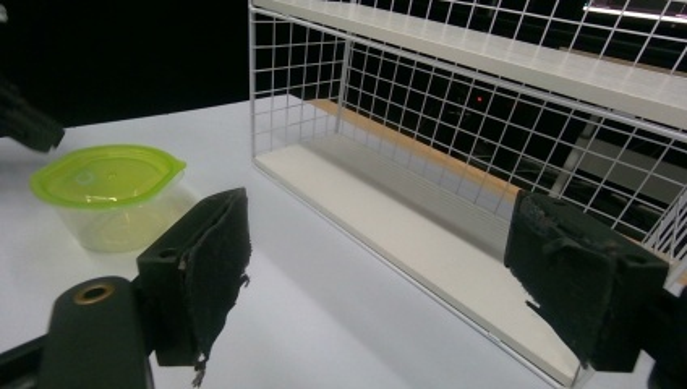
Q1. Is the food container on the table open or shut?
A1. Shut, with its lid on

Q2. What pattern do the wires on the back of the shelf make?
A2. They cross to form a grid of small rectangles.

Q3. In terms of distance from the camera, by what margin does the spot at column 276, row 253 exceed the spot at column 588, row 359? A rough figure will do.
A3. Approximately 0.26 metres

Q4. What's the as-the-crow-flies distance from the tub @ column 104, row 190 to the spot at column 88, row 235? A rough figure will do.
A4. Approximately 0.05 metres

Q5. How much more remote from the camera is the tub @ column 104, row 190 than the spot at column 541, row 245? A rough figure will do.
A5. Approximately 0.21 metres

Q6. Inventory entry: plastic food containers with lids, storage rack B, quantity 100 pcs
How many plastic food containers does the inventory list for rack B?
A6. 100 pcs

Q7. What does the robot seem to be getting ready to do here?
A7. Possibly moving the container onto the shelf

